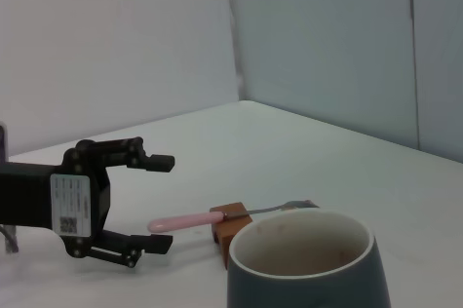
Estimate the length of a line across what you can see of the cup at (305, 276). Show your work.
Actual size ≈ 7.9 cm
Opposite edges: (228, 276), (384, 276)
Size in the image = 384 - 228 = 156 px
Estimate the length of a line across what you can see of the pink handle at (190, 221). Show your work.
Actual size ≈ 6.1 cm
Opposite edges: (147, 227), (223, 217)
Size in the image = √((223 - 147)² + (227 - 217)²) = 77 px
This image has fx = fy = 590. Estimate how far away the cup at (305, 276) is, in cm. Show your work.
Distance = focal length × actual size / size in the image = 590 × 7.9 / 156 = 29.9 cm
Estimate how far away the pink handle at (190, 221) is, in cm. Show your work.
Distance = focal length × actual size / size in the image = 590 × 6.1 / 77 = 46.7 cm
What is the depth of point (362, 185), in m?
0.614
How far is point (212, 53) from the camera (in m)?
0.987
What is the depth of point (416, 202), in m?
0.566
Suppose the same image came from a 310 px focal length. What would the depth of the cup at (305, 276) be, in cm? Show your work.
Distance = focal length × actual size / size in the image = 310 × 7.9 / 156 = 15.7 cm
